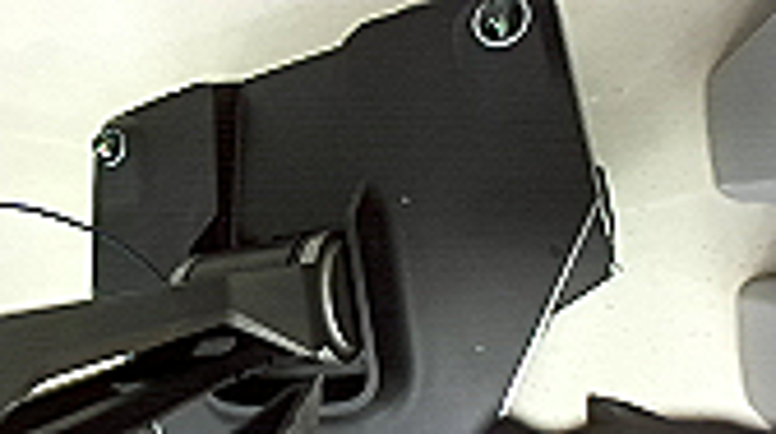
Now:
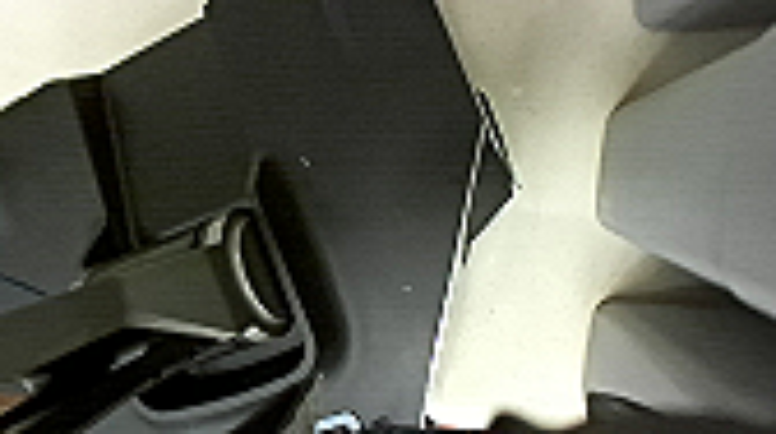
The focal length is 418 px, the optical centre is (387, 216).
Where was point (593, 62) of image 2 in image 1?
[684, 31]
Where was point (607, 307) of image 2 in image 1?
[753, 288]
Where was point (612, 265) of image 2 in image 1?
[750, 240]
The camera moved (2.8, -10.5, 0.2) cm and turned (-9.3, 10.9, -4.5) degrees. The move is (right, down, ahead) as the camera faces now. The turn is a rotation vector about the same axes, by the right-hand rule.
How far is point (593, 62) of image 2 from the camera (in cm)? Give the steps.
Same point in image 1: (684, 31)
Lens distortion: small
Corrected for the turn = (684, 31) rotated by (9.3, -10.9, 4.5) degrees = (610, -9)
Parallax in y = -9 − 62 = -71 px
Pixels from centre = -9 − 216 = -225 px
Depth = (focal length × move down − pixels from centre × move ahead) ÷ parallax = (418 × (-10.5) − (-225) × 0.2) ÷ (-71) = (-4389 − (-45)) ÷ (-71) = -4344 ÷ (-71) = 61.2 cm
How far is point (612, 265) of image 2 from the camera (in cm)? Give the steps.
Same point in image 1: (750, 240)
Lens distortion: small
Corrected for the turn = (750, 240) rotated by (9.3, -10.9, 4.5) degrees = (629, 195)
Parallax in y = 195 − 265 = -70 px
Pixels from centre = 195 − 216 = -21 px
Depth = (focal length × move down − pixels from centre × move ahead) ÷ parallax = (418 × (-10.5) − (-21) × 0.2) ÷ (-70) = (-4389 − (-4.2)) ÷ (-70) = -4384.8 ÷ (-70) = 62.6 cm
